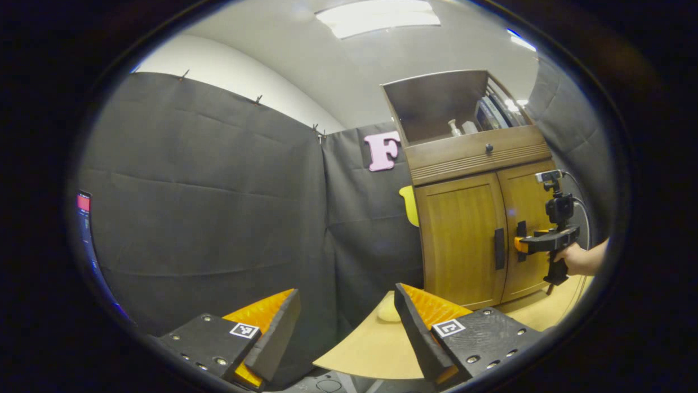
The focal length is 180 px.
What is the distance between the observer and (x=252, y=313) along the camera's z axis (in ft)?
0.246

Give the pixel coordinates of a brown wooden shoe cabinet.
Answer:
[468,219]

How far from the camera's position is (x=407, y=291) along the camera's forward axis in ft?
0.371

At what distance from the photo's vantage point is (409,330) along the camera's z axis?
0.245 feet

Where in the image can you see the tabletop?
(373, 349)

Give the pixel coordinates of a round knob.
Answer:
(488,148)

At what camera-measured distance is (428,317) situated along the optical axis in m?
0.075

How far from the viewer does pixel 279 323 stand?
0.072 m

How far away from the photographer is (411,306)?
90mm
